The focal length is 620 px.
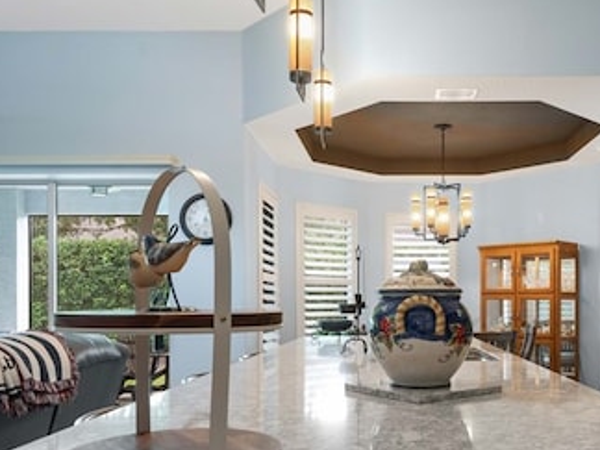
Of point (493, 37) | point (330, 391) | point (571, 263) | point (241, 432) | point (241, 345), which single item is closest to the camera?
point (241, 432)

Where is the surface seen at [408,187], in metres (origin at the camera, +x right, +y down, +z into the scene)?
(1.33, -0.44, 7.49)

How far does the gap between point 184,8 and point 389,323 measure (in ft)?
14.1

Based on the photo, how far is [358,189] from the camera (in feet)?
24.3

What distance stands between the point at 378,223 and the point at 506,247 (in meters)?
1.60

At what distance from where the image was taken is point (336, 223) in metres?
7.13

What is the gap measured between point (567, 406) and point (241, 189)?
4.15m

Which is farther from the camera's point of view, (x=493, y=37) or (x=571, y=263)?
(x=571, y=263)

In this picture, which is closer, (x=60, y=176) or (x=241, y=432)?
(x=241, y=432)

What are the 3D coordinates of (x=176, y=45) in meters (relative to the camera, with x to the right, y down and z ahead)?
(-0.96, -1.43, 5.31)

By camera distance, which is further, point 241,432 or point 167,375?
point 167,375

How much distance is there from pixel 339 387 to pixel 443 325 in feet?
1.22

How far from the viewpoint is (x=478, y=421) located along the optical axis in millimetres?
972

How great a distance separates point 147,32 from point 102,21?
0.33m

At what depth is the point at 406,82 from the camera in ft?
13.6

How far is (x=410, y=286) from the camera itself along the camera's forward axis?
45.3 inches

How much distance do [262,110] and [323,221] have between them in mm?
2238

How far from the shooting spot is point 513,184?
6935 millimetres

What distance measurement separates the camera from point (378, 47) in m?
4.11

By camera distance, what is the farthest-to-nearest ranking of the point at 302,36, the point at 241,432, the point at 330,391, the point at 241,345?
1. the point at 241,345
2. the point at 302,36
3. the point at 330,391
4. the point at 241,432

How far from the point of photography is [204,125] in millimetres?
5224

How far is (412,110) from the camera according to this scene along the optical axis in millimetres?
5544

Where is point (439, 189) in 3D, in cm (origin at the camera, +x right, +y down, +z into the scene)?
(131, -32, 570)
